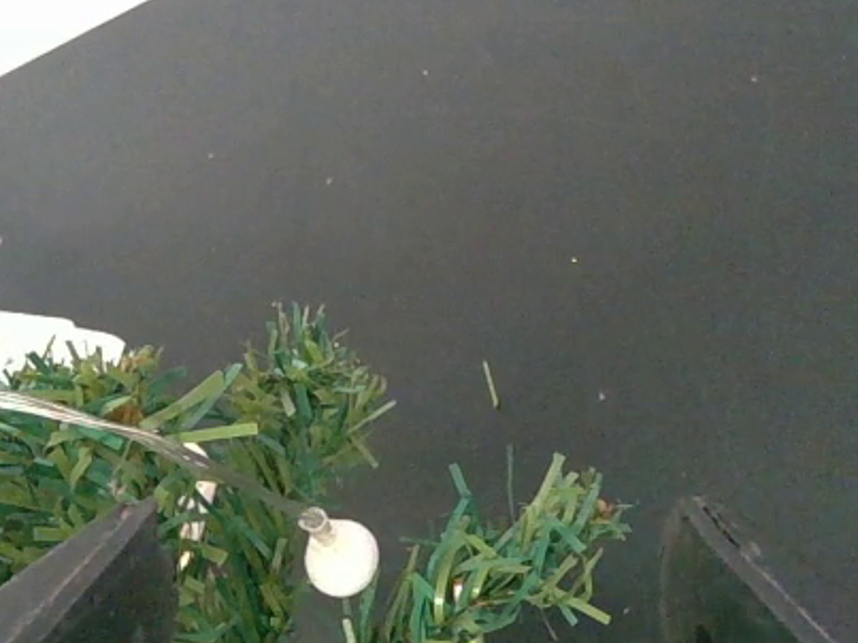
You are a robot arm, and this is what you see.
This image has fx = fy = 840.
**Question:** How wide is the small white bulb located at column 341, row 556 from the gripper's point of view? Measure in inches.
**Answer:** 0.6 inches.

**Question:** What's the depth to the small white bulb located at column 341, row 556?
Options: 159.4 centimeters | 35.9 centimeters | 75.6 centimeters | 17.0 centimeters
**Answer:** 17.0 centimeters

